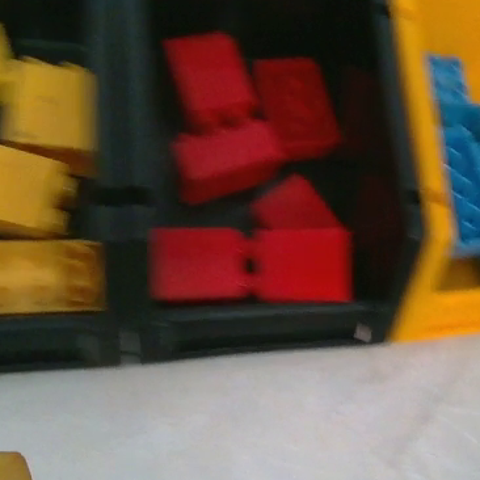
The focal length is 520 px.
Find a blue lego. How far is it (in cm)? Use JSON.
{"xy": [479, 215], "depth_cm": 25.9}
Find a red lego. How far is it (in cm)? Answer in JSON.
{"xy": [291, 88], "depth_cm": 27.0}
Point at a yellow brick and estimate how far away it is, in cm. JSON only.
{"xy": [0, 189], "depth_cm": 21.1}
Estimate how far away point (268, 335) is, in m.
0.23
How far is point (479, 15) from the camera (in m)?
0.27
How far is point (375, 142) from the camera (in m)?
0.23
